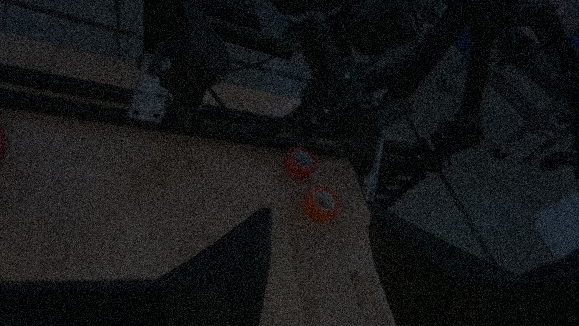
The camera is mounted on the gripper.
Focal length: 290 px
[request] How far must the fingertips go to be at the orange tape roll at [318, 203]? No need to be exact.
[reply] approx. 16 in
